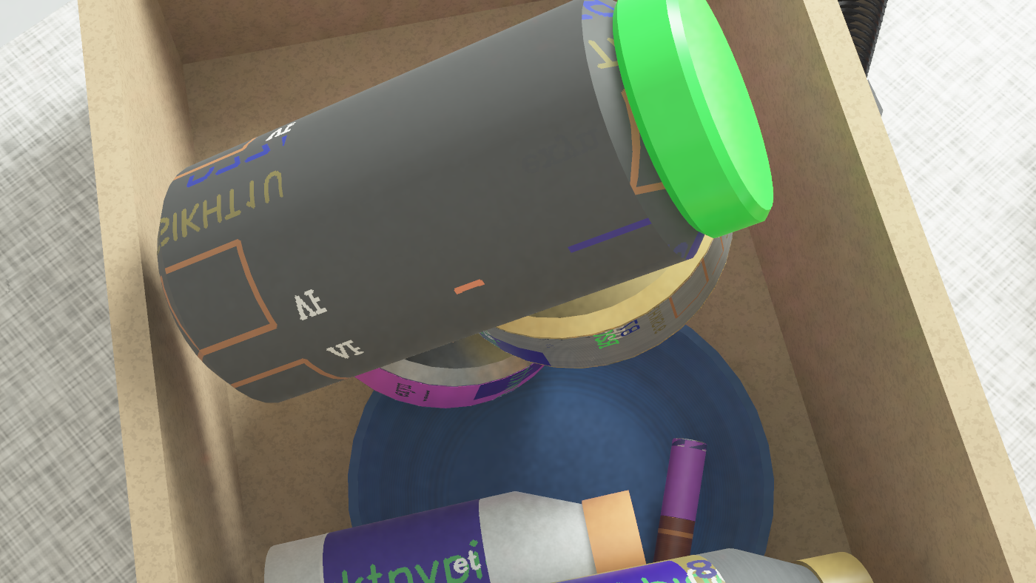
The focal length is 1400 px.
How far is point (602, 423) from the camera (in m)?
0.446
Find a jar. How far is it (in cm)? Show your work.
Location: (464, 195)
Opposite edges: (164, 293), (746, 89)
Apparent size = √((746 − 164)² + (293 − 89)²) = 617 px
Real size ≈ 14.2 cm
Distance = focal length × real size / apparent size = 1400 × 14.2 / 617 = 32.2 cm
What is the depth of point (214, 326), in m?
0.321
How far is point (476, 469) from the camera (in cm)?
44.0
